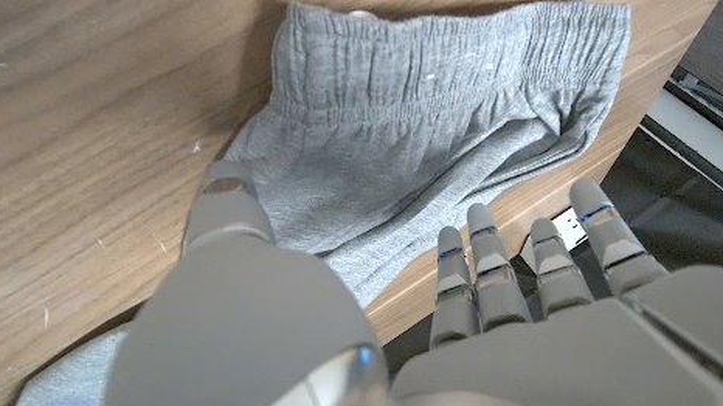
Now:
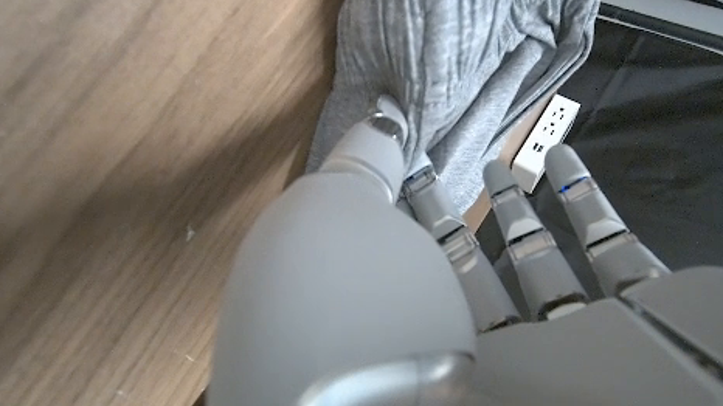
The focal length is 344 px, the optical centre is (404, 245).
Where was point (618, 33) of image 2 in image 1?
[674, 166]
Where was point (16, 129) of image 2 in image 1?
[100, 24]
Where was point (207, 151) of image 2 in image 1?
[226, 93]
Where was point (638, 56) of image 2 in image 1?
[686, 194]
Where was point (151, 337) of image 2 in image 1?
[138, 208]
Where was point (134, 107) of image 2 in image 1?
[182, 42]
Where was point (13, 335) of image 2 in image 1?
[46, 152]
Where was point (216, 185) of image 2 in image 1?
[226, 121]
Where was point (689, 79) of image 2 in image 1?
out of view
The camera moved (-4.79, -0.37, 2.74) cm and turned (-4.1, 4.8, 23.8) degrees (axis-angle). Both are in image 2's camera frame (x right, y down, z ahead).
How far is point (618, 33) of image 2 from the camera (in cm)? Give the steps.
In image 1: (674, 166)
Lens distortion: small, but non-square pixels can throw off triangulation
Depth ≈ 60.6 cm
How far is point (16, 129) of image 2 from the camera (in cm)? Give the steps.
In image 1: (100, 24)
Lens distortion: small, but non-square pixels can throw off triangulation
Depth ≈ 7.9 cm
